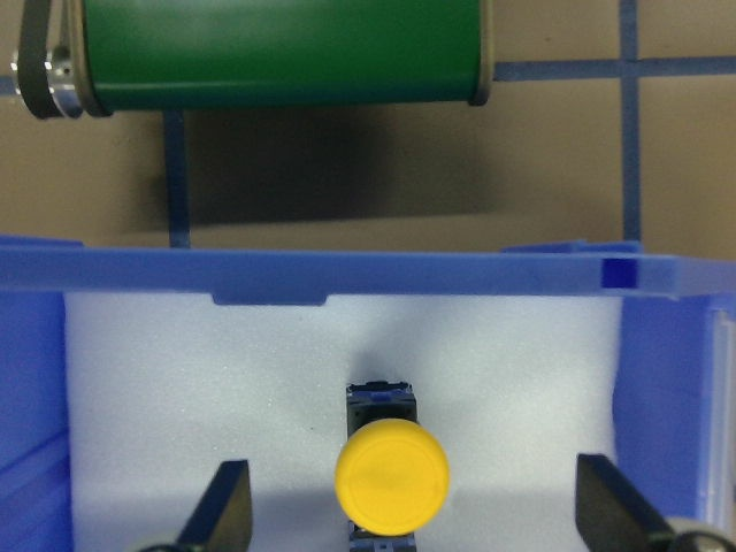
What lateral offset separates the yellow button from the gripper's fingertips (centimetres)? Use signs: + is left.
+0.4

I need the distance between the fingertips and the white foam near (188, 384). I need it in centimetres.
13.8

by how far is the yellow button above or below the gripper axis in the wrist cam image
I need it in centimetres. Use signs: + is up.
-1.6

